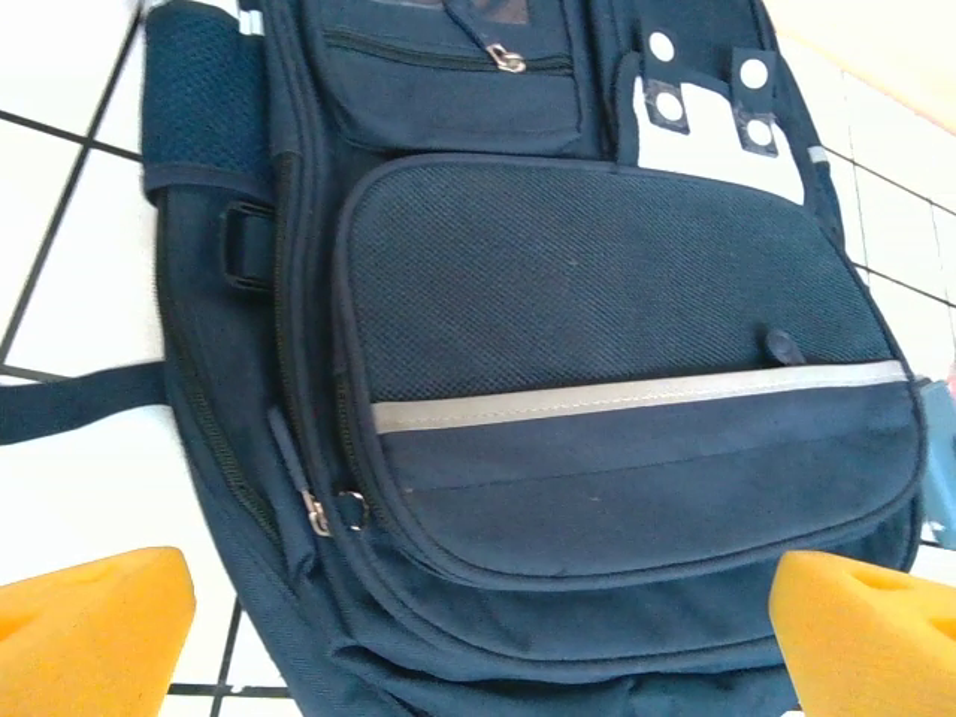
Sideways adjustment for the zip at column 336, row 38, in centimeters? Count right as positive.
-5.6
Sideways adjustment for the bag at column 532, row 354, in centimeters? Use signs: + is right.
1.8
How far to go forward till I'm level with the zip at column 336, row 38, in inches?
7.5
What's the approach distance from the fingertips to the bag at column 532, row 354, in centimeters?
11.6
